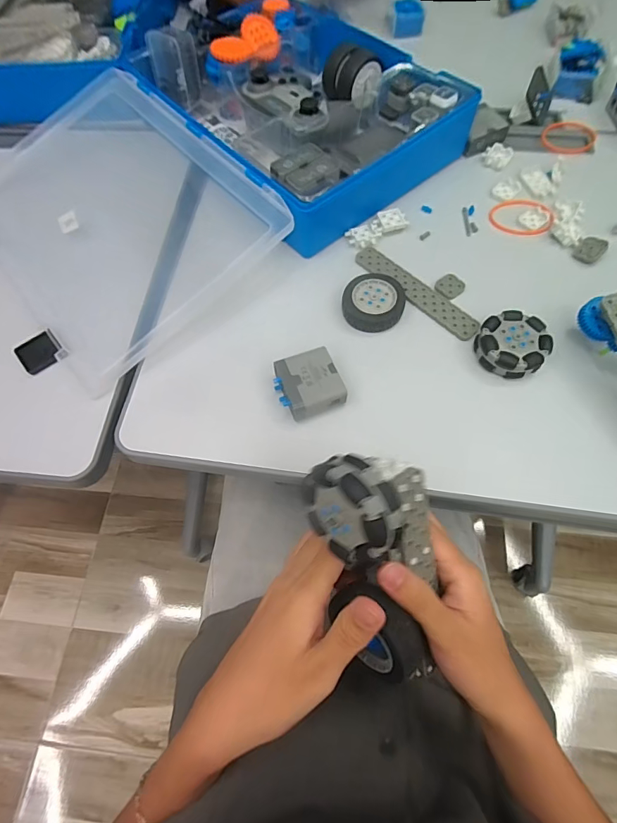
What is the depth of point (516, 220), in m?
0.46
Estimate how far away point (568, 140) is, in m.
0.50
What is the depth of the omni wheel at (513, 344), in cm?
38.1
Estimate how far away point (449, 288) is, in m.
0.42
